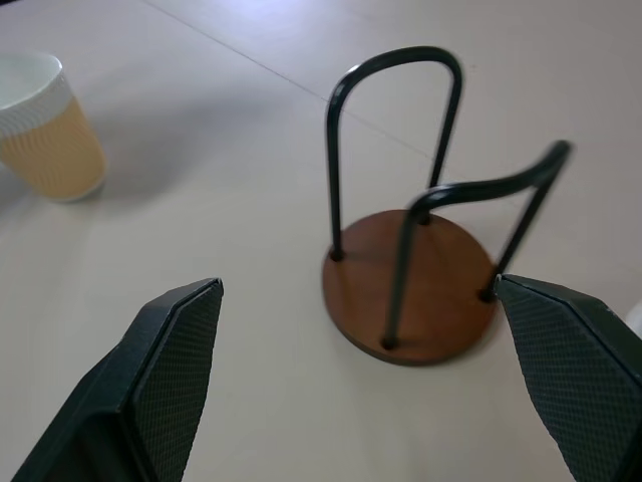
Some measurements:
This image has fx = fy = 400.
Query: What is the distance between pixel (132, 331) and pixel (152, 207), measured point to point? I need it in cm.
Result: roughly 24.0 centimeters
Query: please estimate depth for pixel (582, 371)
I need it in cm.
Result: roughly 7.0 centimeters
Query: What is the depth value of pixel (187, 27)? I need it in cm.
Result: roughly 46.4 centimeters
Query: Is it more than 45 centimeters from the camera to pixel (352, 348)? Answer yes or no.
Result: no
